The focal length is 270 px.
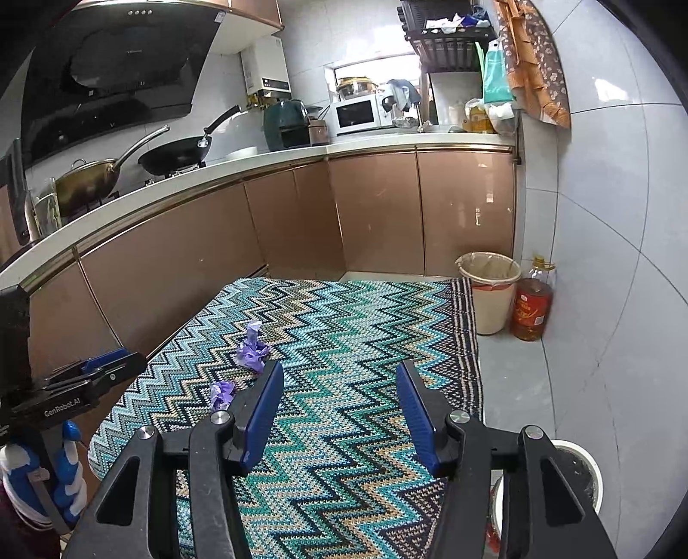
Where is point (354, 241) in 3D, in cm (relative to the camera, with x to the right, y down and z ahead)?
(8.0, -31.6, 140.9)

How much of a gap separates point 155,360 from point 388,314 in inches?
19.05

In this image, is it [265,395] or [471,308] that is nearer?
[265,395]

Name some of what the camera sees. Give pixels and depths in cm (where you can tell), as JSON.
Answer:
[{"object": "oil bottle", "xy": [531, 305], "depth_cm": 84.2}, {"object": "lined waste bin", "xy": [488, 297], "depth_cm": 89.5}, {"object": "rug", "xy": [366, 430], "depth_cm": 27.9}, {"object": "larger wrapper", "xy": [254, 348], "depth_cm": 39.5}, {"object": "white bucket", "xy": [572, 469]}, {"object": "smaller wrapper", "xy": [222, 394], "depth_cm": 32.0}]

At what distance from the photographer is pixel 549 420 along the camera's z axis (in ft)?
1.963

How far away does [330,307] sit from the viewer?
20.19 inches

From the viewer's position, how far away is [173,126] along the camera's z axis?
910mm

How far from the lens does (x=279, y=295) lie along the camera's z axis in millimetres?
586

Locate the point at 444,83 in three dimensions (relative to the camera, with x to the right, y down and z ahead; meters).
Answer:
(0.646, -1.332, 1.131)

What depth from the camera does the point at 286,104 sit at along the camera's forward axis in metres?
1.128

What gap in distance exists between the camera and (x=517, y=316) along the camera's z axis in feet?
3.038

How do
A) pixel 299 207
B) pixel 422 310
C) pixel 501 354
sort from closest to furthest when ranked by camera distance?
1. pixel 422 310
2. pixel 501 354
3. pixel 299 207

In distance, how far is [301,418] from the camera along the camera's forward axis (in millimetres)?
309

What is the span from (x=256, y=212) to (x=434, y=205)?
786 millimetres

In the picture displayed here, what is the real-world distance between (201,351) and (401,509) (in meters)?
0.435

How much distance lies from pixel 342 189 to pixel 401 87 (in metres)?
0.703

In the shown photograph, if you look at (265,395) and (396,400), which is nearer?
(265,395)

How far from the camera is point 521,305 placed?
88.6 centimetres
